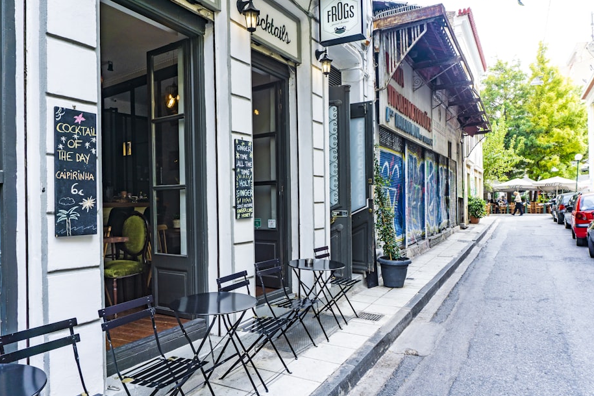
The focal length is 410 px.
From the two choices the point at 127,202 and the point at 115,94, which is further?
the point at 115,94

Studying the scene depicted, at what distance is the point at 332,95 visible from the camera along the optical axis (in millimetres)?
7052

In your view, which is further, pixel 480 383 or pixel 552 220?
pixel 552 220

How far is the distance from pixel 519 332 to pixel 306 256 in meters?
2.92

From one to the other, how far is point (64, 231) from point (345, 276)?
191 inches

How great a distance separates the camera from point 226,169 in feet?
14.5

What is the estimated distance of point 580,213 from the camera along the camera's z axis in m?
13.1

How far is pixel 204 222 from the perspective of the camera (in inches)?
170

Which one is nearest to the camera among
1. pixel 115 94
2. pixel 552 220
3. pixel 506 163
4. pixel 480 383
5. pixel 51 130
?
pixel 51 130

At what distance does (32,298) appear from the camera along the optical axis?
264 centimetres

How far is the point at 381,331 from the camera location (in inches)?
194

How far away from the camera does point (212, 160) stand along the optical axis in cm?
436

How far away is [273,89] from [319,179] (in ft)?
5.04

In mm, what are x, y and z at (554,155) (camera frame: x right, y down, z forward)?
(21347, -3535, 34161)

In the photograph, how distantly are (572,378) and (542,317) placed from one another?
209 centimetres

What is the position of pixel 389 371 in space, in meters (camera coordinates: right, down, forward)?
(0.93, 1.74, 4.13)

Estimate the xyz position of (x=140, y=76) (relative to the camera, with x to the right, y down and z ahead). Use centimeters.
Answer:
(-264, -205, 693)

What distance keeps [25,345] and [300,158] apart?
4.23m

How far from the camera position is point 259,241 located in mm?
6444

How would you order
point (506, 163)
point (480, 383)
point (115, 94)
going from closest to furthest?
point (480, 383) < point (115, 94) < point (506, 163)

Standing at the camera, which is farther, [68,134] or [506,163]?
[506,163]

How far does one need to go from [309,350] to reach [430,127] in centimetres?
1084

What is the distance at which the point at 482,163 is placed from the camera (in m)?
30.9
